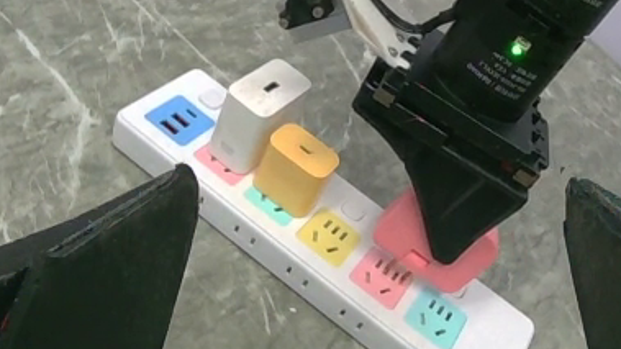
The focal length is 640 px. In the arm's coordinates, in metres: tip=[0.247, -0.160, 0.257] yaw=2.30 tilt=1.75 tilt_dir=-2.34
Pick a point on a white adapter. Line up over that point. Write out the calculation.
White adapter: at (266, 99)
Going straight down, the gripper lands: below the picture
Gap right in the picture ≈ -0.021 m
Gap up in the picture ≈ 0.206 m
Picture right, in the arm's axes = (cos(yaw), sin(yaw)) = (cos(2.30), sin(2.30)) = (-0.666, 0.746)
Picture up, in the arm's axes = (-sin(yaw), cos(yaw)) = (-0.746, -0.666)
Move = gap right × picture right + gap up × picture up = -0.021 × (-0.666, 0.746) + 0.206 × (-0.746, -0.666) = (-0.140, -0.153) m
Target = tip + move = (0.247, -0.160) + (-0.140, -0.153) = (0.107, -0.313) m
Distance to move = √((-0.140)² + (-0.153)²) = 0.207 m
Lined up to begin with (within 0.02 m)? 0.207 ≥ 0.02, so no
